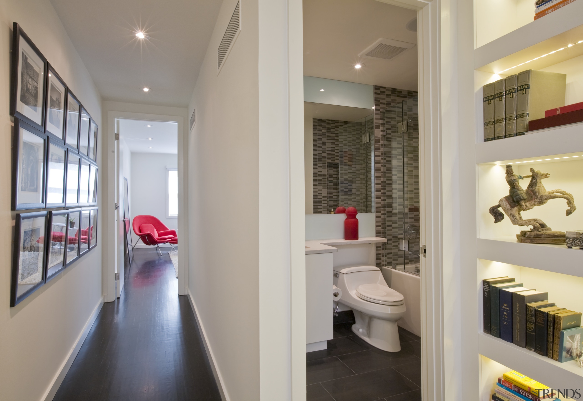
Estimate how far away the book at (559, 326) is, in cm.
122.3
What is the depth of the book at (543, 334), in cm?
127.3
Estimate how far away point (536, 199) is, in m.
1.388
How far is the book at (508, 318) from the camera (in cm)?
140.0
